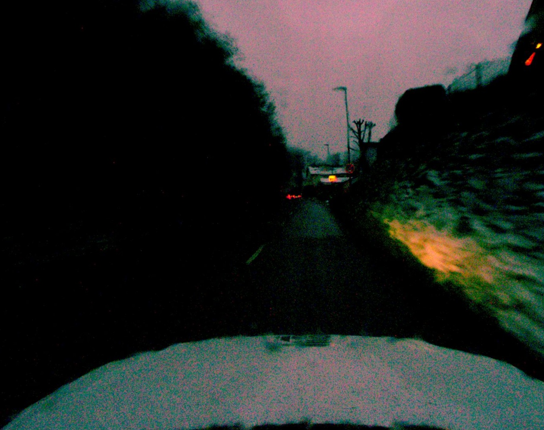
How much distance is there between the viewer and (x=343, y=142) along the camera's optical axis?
23.1 meters

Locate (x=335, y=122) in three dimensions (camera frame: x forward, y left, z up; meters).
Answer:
(22.88, -4.12, 5.54)

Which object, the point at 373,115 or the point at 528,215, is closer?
the point at 528,215

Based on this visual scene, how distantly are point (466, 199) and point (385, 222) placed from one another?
286 centimetres

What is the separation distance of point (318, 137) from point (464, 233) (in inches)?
729

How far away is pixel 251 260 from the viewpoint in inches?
351

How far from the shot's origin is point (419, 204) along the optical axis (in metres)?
8.11

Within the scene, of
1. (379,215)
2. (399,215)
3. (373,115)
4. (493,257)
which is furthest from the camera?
(373,115)

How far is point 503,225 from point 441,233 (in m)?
1.20

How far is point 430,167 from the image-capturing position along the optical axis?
9.32 m

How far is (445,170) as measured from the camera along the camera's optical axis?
27.6 ft

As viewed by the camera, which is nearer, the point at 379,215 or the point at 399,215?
the point at 399,215

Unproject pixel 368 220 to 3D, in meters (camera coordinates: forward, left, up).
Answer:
(11.19, -2.94, -0.14)

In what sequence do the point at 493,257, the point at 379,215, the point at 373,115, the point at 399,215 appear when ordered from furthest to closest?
the point at 373,115 > the point at 379,215 > the point at 399,215 > the point at 493,257

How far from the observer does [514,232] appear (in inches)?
188

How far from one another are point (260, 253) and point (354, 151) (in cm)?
1503

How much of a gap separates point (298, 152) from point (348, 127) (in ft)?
54.3

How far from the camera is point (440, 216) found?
673 centimetres

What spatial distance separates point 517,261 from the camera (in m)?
4.22

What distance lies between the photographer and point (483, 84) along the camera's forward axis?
29.3 ft

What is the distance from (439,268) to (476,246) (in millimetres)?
590

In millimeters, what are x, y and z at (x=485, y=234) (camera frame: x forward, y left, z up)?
(5189, -3002, -271)
